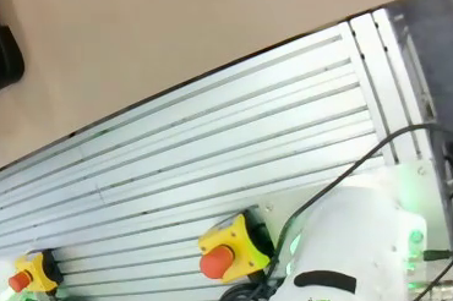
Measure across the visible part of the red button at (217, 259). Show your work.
Actual span ≈ 4.7 cm
Edges: (206, 274), (227, 247)
Span in the image = √((227 - 206)² + (274 - 247)²) = 34 px
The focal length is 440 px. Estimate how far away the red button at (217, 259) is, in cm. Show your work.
Depth = focal length × actual span / span in the image = 440 × 4.7 / 34 = 60.8 cm
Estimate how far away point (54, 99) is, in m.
0.557
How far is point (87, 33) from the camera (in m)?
0.491
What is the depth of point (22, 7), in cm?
52.4
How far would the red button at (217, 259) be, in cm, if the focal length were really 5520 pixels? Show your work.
Depth = focal length × actual span / span in the image = 5520 × 4.7 / 34 = 763.1 cm
